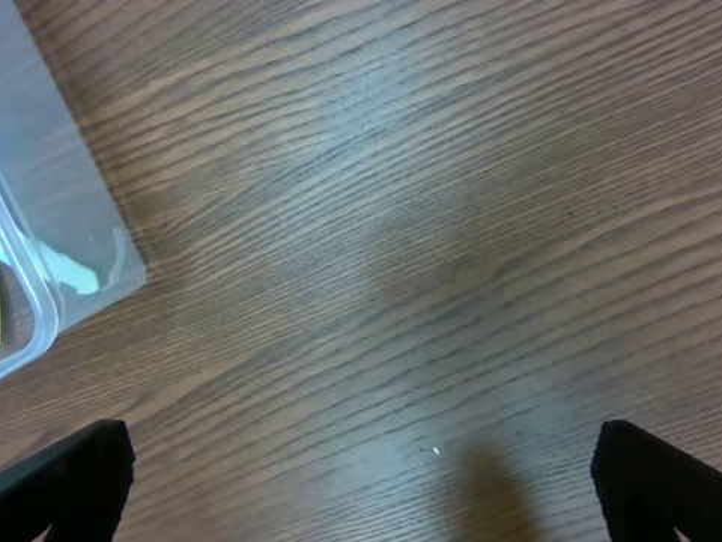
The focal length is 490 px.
Operator: Estimate the camera's range to the point at (253, 59).
Robot: The camera is separated from the point at (253, 59) by 10.3 inches.
Operator: From the viewpoint of this shot, is the point at (572, 220) under 20 inches away? (Y/N)
Robot: Y
Operator: The point at (671, 417): less than 5 inches from camera? (Y/N)
Robot: N
Operator: distance from the point at (100, 330) to the point at (572, 220)?
Robot: Going straight from the point at (100, 330) to the point at (572, 220) covers 11.2 inches.
Operator: Say the depth of the point at (166, 109).
Robot: The range from the camera to the point at (166, 109) is 10.6 inches.
Operator: Estimate the camera's range to the point at (128, 110).
Robot: Seen from the camera, the point at (128, 110) lies at a depth of 10.7 inches.
Operator: Depth reading at the point at (100, 330)?
Robot: The point at (100, 330) appears at a camera distance of 11.8 inches.
